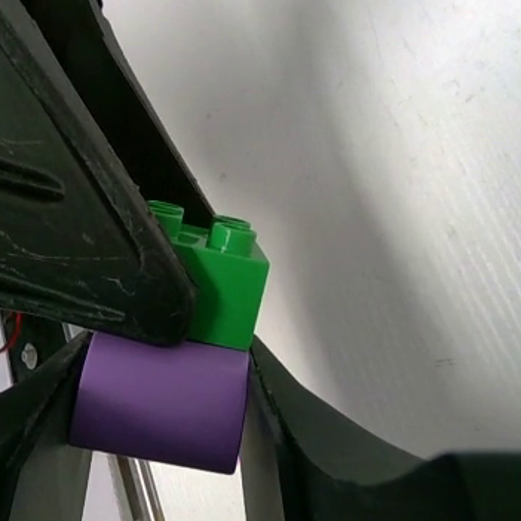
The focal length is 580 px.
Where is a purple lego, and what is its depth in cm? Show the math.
Position in the image: (156, 404)
Opposite edges: (151, 459), (170, 347)
Apparent size = sqrt((170 - 151)**2 + (459 - 347)**2) = 114 px
Physical size ~ 2.1 cm
Distance from the camera = focal length * physical size / apparent size = 580 * 2.1 / 114 = 10.7 cm
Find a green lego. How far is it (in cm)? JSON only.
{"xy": [226, 263], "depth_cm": 11.5}
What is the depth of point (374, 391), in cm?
23.8
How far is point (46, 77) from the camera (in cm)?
9.7
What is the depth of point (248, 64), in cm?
28.5
